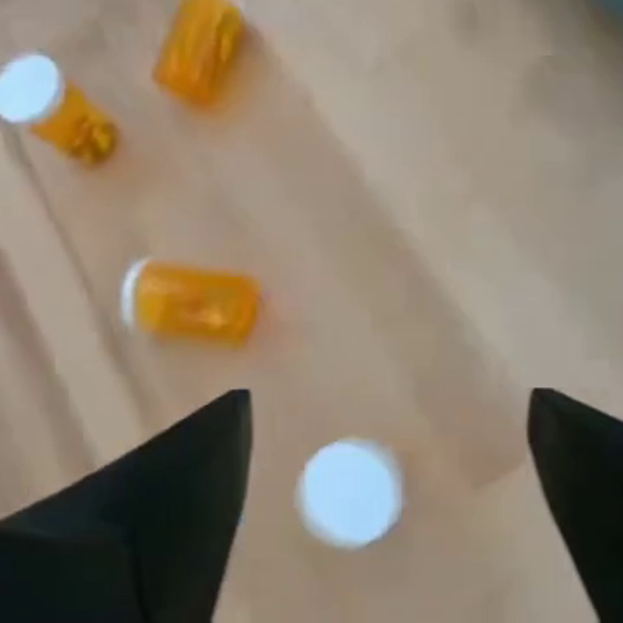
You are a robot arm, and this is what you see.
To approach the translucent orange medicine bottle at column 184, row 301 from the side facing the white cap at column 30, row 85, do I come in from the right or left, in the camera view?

left

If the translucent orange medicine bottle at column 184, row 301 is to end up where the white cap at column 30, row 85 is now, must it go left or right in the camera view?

left

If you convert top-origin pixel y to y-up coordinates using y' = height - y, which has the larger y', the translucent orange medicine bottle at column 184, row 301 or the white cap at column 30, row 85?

the white cap

